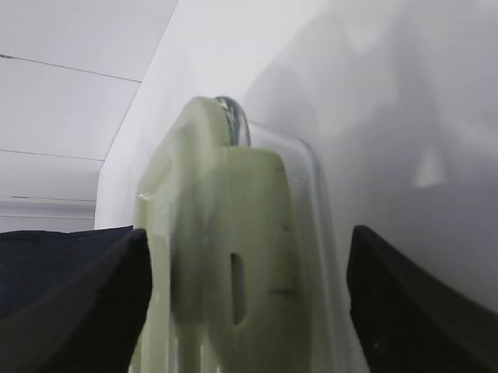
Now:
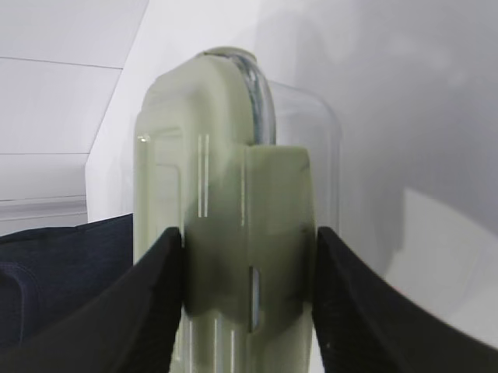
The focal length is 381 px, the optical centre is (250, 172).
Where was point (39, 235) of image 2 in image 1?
[31, 237]
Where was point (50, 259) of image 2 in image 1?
[37, 262]
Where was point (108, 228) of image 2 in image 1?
[101, 237]
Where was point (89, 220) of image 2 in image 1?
[94, 226]
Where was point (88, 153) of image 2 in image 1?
[103, 160]
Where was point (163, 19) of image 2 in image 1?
[178, 37]
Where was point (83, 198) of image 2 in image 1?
[94, 204]
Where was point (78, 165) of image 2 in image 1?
[93, 172]
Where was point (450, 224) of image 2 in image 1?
hidden
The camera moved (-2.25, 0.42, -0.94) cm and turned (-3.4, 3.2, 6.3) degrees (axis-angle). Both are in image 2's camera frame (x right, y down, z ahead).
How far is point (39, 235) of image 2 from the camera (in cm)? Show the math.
In image 1: (31, 237)
Lens distortion: small
Corrected for the turn = (31, 237) rotated by (3.4, -3.2, -6.3) degrees = (12, 241)
Shift in x = 12 - 39 = -27 px
Pixels from centre = 12 - 250 = -238 px
Depth = (focal length · move right - pixels from centre · move ahead) / shift = (381 · (-2.25) - (-238) · (-0.94)) / (-27) = (-857.25 - 223.72) / (-27) = -1080.97 / (-27) = 40.0 cm
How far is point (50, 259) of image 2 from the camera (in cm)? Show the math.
In image 1: (37, 262)
Lens distortion: small
Corrected for the turn = (37, 262) rotated by (3.4, -3.2, -6.3) degrees = (22, 265)
Shift in x = 22 - 50 = -28 px
Pixels from centre = 22 - 250 = -228 px
Depth = (focal length · move right - pixels from centre · move ahead) / shift = (381 · (-2.25) - (-228) · (-0.94)) / (-28) = (-857.25 - 214.32) / (-28) = -1071.57 / (-28) = 38.3 cm
